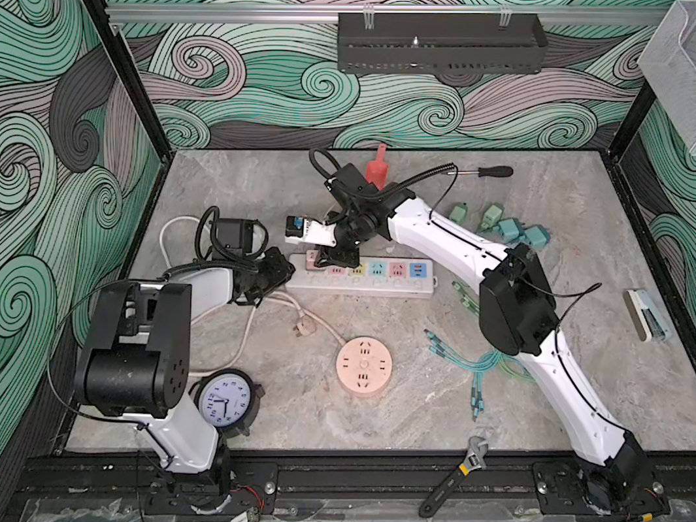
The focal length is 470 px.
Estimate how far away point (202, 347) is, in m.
0.905
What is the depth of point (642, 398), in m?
0.846
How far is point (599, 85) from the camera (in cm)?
113.3
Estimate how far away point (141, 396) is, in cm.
46.7
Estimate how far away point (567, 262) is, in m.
1.025
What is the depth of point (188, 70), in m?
1.094
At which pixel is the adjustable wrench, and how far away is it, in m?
(474, 459), 0.773 m
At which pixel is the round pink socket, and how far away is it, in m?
(364, 366), 0.855 m
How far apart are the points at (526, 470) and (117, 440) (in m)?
0.681
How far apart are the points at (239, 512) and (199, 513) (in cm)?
6.2
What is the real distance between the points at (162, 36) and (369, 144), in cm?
54.2
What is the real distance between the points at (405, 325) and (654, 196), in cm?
68.2
